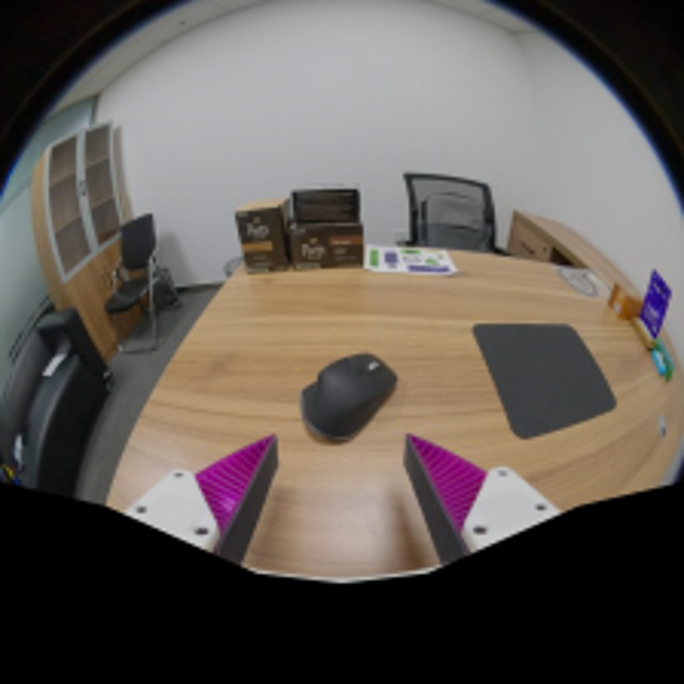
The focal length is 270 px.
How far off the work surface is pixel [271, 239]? It's 7.7 cm up.
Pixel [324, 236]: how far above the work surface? It's 7.2 cm up.
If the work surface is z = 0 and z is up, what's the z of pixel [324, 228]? Its height is 9.0 cm.
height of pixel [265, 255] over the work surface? It's 4.3 cm up.
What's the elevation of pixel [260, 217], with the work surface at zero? Its height is 12.6 cm.
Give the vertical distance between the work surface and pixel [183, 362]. It's 0.0 cm up.
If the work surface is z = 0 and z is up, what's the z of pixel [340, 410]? It's 3.5 cm up.
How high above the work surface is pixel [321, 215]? It's 11.4 cm up.
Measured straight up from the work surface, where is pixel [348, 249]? Its height is 4.1 cm.
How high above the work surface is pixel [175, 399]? Its height is 0.0 cm.
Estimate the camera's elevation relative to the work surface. It's 25.1 cm up.
